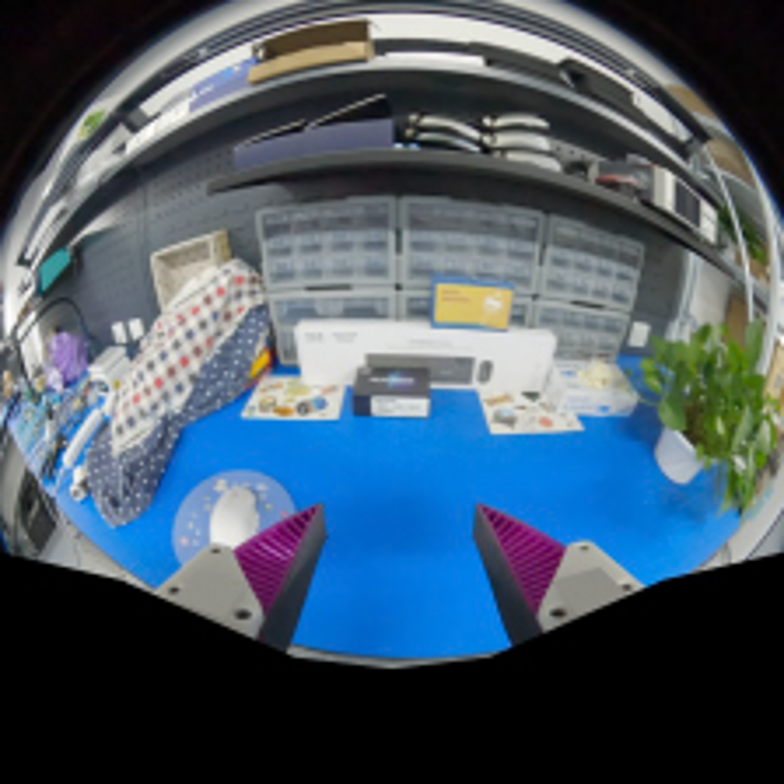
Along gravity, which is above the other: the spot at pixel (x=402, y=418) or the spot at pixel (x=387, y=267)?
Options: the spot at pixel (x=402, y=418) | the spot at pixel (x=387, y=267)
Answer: the spot at pixel (x=387, y=267)
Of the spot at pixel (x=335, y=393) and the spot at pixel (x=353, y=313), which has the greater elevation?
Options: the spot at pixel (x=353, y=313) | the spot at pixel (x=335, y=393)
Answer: the spot at pixel (x=353, y=313)
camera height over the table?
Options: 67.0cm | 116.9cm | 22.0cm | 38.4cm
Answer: 38.4cm
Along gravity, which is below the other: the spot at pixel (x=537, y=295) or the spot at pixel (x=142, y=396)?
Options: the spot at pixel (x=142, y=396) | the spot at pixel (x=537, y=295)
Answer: the spot at pixel (x=142, y=396)
